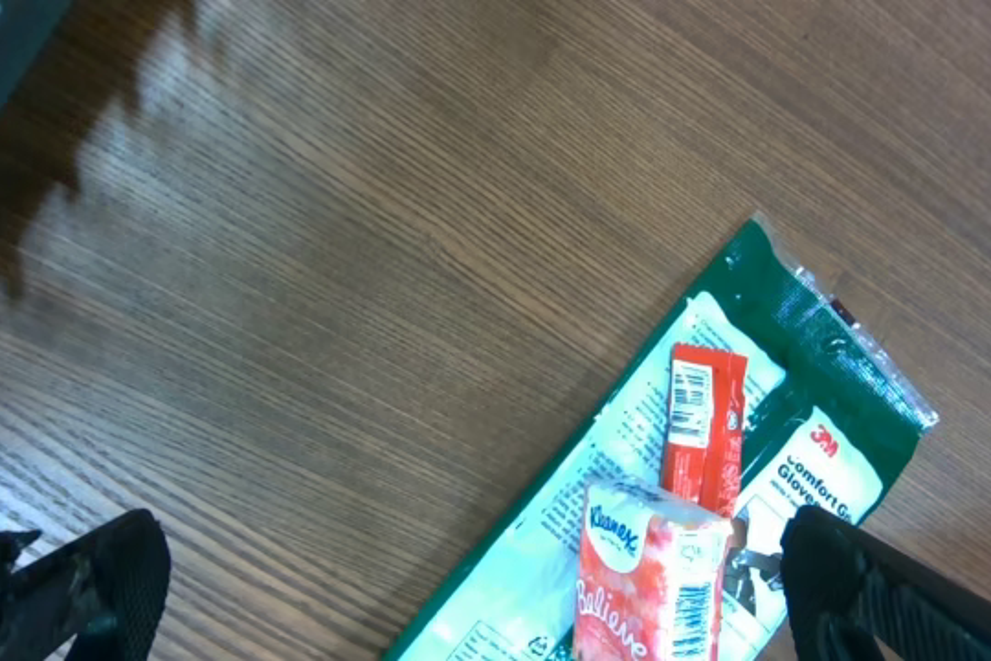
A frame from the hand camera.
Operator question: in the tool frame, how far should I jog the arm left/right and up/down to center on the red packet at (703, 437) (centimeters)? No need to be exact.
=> Right by 9 cm, down by 6 cm.
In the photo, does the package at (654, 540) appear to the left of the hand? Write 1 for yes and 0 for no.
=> 0
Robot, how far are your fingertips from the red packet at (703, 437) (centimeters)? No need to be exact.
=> 16 cm.
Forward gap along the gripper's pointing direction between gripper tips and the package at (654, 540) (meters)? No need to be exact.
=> 0.07 m.
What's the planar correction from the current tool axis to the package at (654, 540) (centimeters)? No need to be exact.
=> Right by 6 cm, down by 7 cm.
